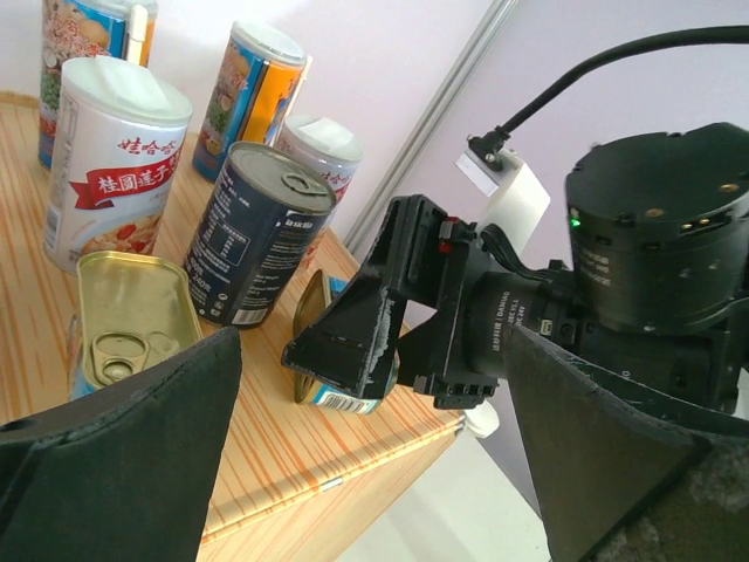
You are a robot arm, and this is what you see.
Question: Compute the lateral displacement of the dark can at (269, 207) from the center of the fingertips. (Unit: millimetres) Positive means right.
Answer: -60

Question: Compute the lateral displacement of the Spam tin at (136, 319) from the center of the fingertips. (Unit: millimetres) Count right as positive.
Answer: -117

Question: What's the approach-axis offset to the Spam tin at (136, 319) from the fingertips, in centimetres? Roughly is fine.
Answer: 5

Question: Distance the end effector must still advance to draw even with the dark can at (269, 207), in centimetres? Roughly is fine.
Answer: 12

